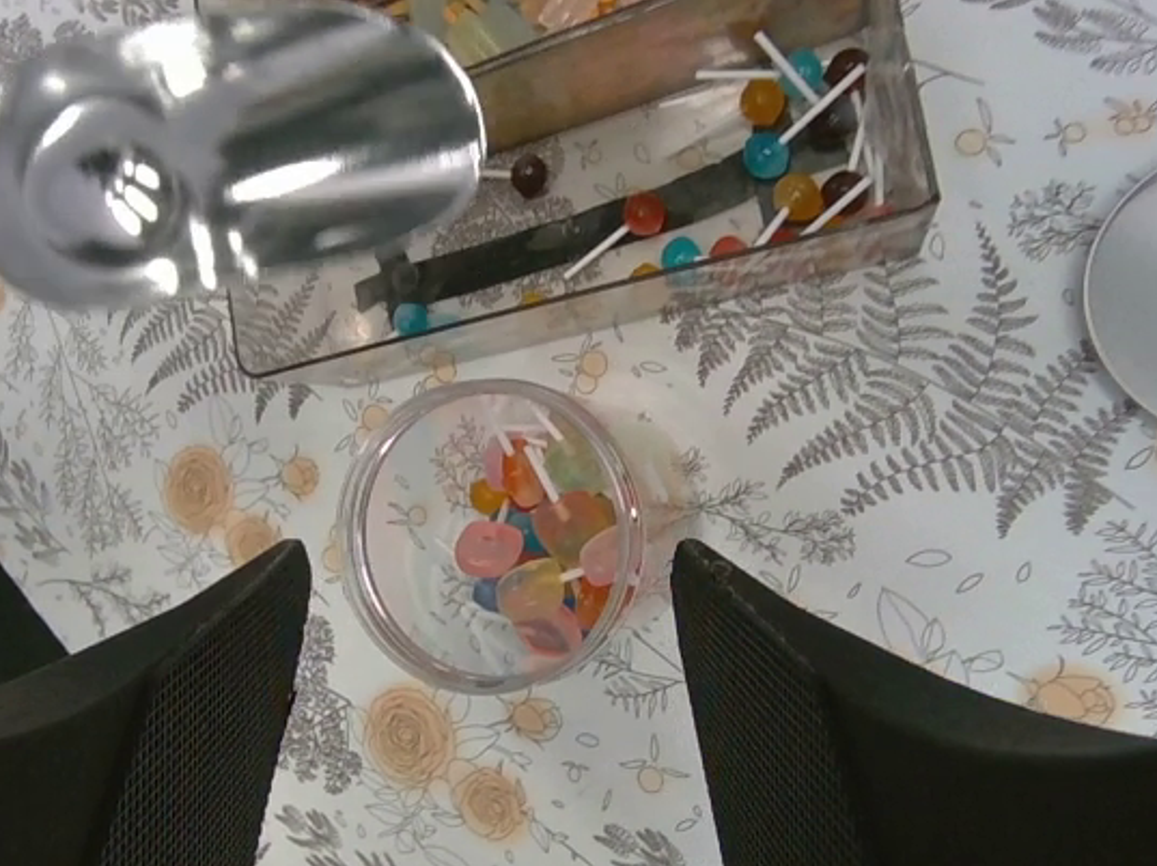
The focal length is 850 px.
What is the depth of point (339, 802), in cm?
34.9
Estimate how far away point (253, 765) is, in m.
0.114
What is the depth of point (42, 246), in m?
0.178
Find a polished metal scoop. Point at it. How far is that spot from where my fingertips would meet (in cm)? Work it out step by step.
Where the fingertips would meet: pixel (488, 558), depth ≈ 14.9 cm
Polished metal scoop: pixel (186, 158), depth ≈ 17.8 cm
Ahead = object depth - fingertip depth = 17.8 - 14.9 = 2.9 cm
Right of the fingertips ≈ -6.4 cm
Down from the fingertips ≈ -8.1 cm
Straight-line distance = √(ahead² + right² + down²) = √(2.9² + (-6.4)² + (-8.1)²) = 10.7 cm
